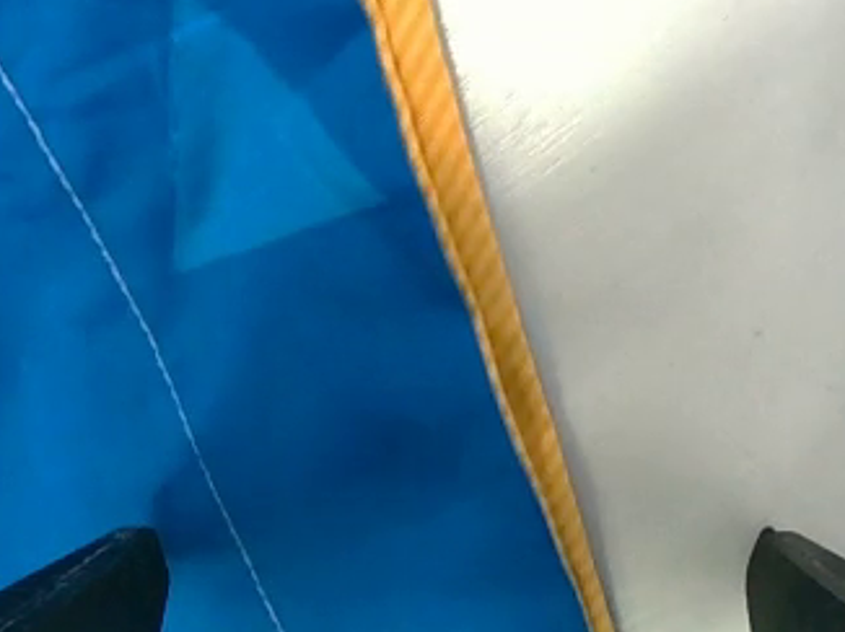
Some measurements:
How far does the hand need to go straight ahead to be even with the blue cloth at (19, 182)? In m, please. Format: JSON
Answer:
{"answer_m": 0.027}
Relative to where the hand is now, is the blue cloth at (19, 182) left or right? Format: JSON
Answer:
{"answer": "left"}
